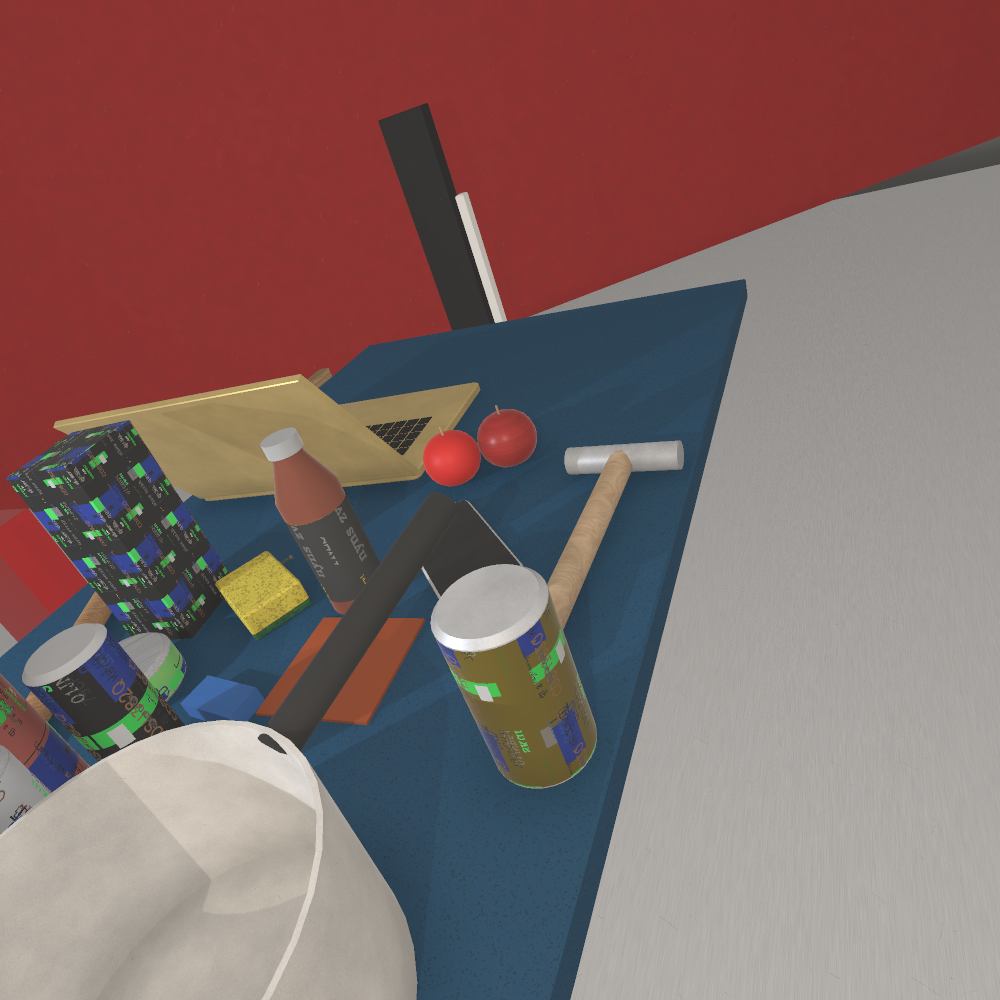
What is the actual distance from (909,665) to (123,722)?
144.5cm

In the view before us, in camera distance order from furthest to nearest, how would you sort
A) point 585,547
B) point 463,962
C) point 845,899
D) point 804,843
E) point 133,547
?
point 804,843, point 845,899, point 133,547, point 585,547, point 463,962

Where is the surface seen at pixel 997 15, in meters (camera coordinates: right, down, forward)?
(2.812, -2.739, 3.890)

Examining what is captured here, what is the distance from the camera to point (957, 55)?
12.932ft

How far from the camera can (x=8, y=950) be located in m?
0.338

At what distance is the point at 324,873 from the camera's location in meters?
0.273

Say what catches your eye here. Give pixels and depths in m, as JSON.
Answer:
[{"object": "can", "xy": [97, 690], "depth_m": 0.430}, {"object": "sponge", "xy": [263, 594], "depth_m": 0.621}]

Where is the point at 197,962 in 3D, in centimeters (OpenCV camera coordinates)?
(-16.4, 25.1, 37.3)

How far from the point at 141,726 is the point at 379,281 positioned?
3631 millimetres

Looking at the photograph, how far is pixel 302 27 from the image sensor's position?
10.519ft

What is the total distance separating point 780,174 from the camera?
4.025 meters

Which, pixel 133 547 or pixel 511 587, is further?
pixel 133 547

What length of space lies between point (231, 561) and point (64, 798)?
0.414 meters

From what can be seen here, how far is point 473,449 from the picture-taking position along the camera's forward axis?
0.718m

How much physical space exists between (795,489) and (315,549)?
5.663 ft

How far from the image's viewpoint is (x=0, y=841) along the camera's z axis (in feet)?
1.107

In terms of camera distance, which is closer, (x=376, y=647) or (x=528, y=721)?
(x=528, y=721)

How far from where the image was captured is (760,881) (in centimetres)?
114.4
